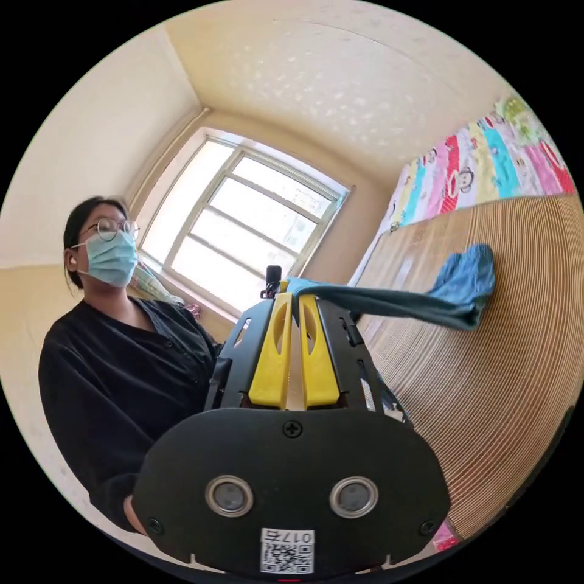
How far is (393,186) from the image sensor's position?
1330 millimetres

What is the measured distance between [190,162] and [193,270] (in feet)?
4.596

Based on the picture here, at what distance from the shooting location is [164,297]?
1.287 m

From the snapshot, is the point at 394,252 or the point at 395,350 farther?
the point at 394,252

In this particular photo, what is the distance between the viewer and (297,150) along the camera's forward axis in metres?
1.368

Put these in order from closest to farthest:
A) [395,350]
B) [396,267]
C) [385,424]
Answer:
[385,424], [395,350], [396,267]

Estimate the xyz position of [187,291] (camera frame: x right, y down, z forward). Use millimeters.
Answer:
(-1024, -63, 1479)

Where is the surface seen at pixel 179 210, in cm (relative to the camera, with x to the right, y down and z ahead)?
(-130.8, -102.3, 157.5)

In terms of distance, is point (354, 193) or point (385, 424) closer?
point (385, 424)

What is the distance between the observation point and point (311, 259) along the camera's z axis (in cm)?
153.3

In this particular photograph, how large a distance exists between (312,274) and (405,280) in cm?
96.8

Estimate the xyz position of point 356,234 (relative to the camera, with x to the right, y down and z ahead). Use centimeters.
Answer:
(61.7, -60.9, 150.0)

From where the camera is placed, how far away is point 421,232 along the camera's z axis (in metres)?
0.638

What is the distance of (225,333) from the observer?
4.963ft

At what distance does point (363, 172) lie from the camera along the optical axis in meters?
1.386

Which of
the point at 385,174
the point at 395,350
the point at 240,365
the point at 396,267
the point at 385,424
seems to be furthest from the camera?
the point at 385,174

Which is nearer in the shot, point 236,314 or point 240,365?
point 240,365

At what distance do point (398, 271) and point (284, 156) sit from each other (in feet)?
5.358

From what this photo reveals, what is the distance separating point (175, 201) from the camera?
1.558 metres

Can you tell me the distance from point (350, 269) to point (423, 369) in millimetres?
1268

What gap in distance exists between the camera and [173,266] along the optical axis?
1.634 metres

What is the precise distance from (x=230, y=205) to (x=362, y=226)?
1.397 m

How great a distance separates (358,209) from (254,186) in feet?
3.704
